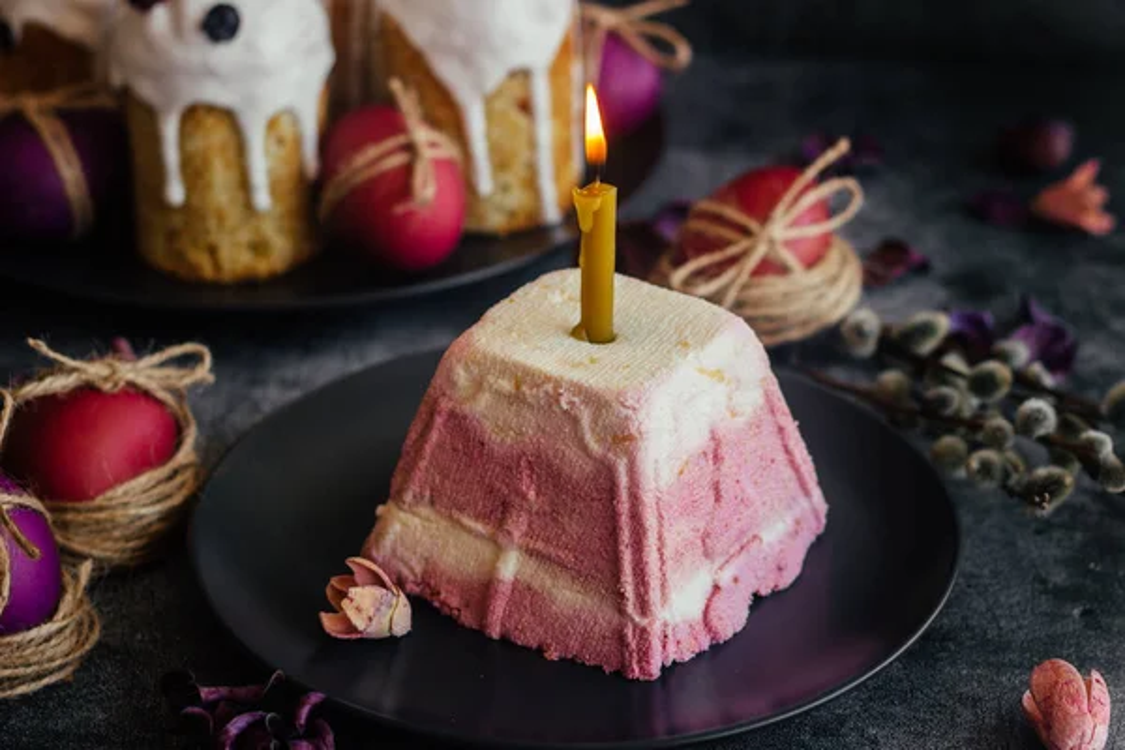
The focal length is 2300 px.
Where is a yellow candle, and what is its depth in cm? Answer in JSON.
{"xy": [597, 237], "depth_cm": 62.0}
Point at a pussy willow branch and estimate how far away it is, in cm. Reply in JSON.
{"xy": [940, 419], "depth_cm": 72.6}
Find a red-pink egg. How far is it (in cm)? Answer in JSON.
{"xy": [392, 197], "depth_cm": 77.9}
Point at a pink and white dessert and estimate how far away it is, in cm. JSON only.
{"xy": [600, 480], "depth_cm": 62.2}
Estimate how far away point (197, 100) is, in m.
0.764
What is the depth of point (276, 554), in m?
0.662
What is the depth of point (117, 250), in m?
0.815
